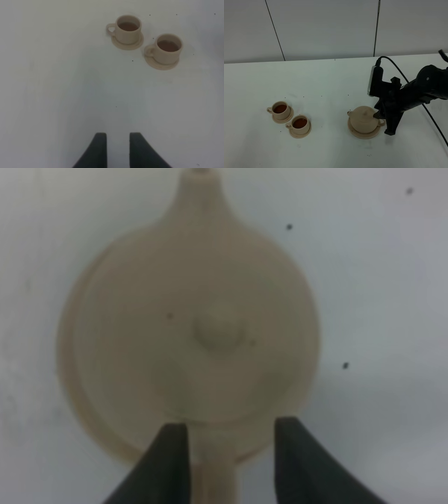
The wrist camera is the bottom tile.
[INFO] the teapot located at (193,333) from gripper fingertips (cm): 9
